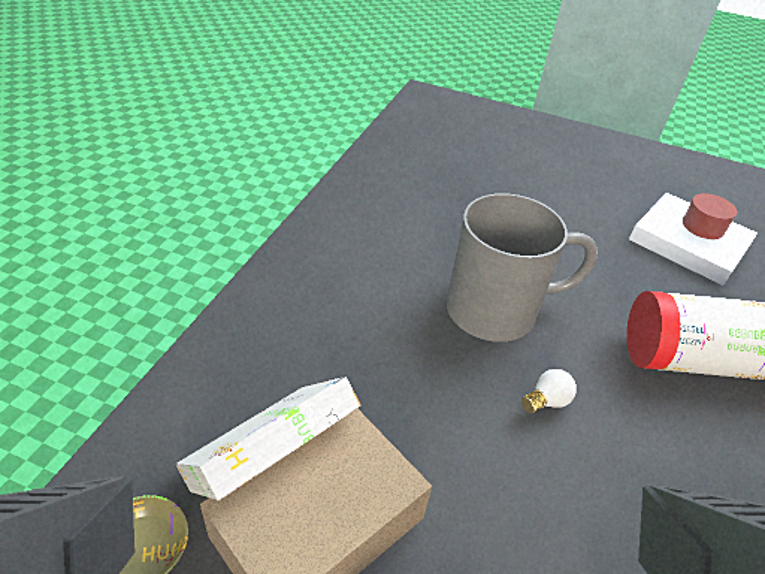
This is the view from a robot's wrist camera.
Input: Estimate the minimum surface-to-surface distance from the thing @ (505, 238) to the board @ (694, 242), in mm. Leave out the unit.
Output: 135
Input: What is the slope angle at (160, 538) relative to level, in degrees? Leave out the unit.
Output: 0
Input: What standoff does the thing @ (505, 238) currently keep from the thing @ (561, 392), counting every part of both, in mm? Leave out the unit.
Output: 50
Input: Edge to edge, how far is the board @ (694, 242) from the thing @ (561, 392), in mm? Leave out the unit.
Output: 233
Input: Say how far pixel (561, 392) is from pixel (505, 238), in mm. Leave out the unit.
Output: 154
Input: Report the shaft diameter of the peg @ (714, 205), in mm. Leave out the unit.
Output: 44
